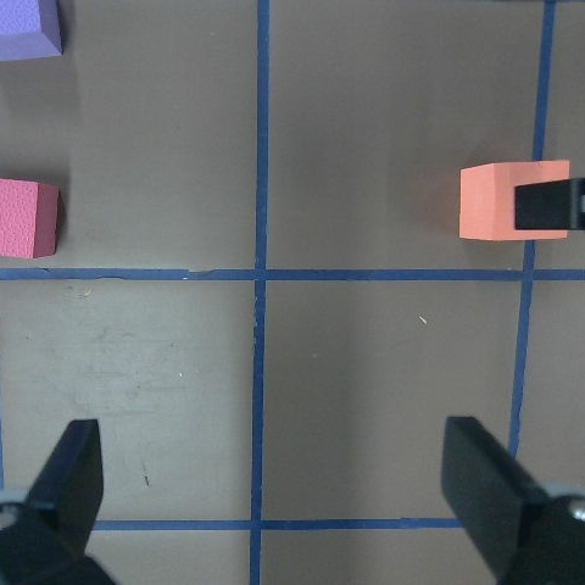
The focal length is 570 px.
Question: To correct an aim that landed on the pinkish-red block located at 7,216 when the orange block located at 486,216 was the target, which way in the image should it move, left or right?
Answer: right

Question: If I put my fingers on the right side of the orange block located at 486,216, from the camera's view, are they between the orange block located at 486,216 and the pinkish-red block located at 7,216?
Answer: no

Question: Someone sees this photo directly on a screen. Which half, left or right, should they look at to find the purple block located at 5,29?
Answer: left

